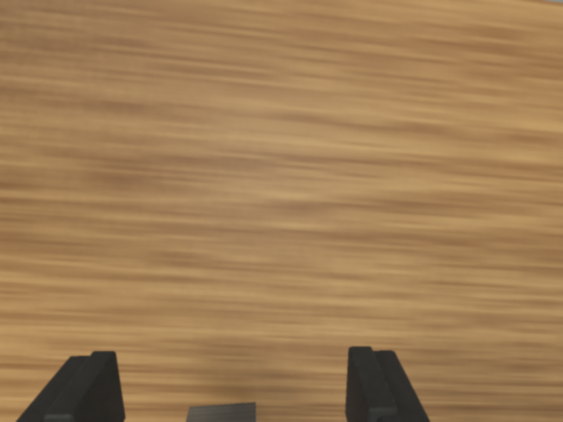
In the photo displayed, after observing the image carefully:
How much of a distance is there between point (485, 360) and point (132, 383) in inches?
5.38

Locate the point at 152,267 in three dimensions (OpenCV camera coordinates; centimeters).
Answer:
(-4.5, 2.0, 12.3)

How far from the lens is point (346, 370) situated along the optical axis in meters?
0.137

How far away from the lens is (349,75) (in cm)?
11.4

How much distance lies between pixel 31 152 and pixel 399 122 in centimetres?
11.9

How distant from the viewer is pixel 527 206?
0.420 feet

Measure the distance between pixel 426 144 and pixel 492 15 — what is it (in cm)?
4.4

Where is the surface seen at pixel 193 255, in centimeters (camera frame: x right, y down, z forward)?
(-3.0, 1.6, 12.3)

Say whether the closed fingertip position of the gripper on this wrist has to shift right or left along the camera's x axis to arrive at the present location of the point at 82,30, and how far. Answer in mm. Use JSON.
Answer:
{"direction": "left", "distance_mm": 47}

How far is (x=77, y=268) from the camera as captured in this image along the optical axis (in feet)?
0.398

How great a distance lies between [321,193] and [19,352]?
0.121 m

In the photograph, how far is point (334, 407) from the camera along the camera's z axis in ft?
0.461

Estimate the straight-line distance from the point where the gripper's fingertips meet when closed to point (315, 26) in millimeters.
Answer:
107

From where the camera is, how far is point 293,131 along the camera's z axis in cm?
11.6

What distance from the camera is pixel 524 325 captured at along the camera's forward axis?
13.9 cm

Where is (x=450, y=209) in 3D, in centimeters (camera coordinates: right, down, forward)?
(6.0, 0.0, 12.6)

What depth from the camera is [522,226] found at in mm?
129

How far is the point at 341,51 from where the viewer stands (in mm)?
112

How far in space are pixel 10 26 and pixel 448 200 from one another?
14.9cm

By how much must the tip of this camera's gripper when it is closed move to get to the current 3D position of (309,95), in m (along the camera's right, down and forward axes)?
(0.022, -0.084, 0.018)

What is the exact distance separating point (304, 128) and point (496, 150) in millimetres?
67
